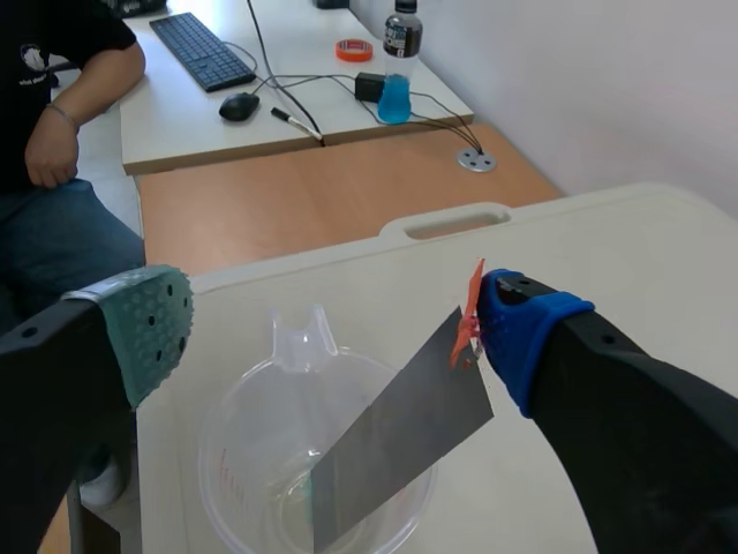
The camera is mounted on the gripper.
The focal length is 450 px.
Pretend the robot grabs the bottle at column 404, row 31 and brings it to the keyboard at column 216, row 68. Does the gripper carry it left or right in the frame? Left
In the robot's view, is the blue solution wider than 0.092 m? No
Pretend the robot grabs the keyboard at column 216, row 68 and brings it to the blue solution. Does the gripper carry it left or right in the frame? Right
